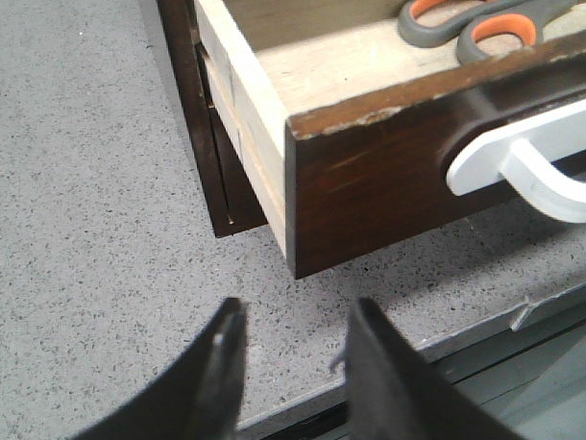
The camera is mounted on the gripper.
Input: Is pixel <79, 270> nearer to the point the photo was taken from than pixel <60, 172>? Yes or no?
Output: yes
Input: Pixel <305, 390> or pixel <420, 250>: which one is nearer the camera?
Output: pixel <305, 390>
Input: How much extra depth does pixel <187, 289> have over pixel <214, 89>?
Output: 0.086 m
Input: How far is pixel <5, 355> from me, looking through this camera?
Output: 0.286 m
